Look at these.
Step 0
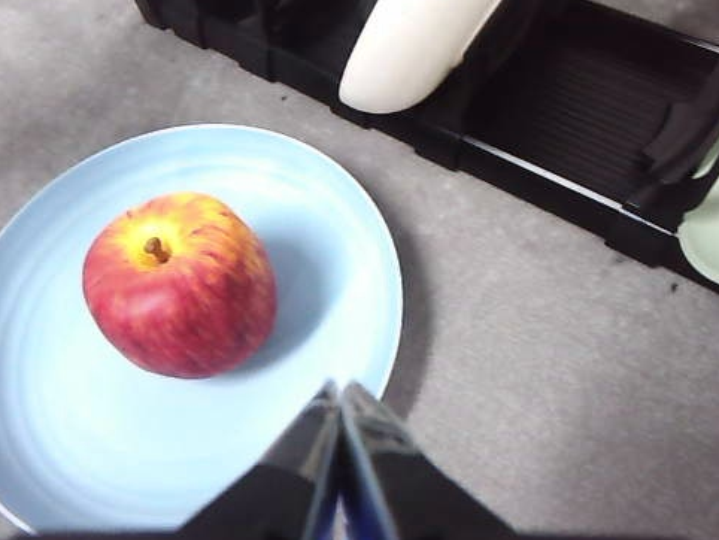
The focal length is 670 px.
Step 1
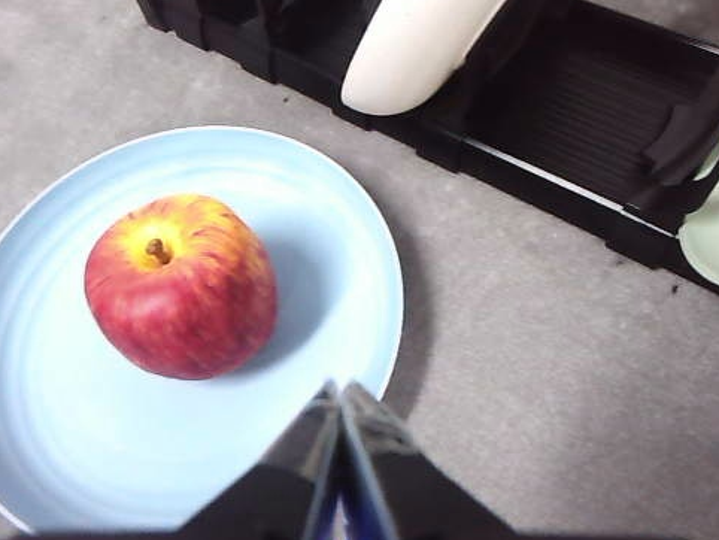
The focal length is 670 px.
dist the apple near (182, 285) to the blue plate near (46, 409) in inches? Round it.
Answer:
4
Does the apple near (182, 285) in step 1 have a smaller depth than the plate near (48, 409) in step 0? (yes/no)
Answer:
Yes
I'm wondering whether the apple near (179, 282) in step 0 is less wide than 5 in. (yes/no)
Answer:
Yes
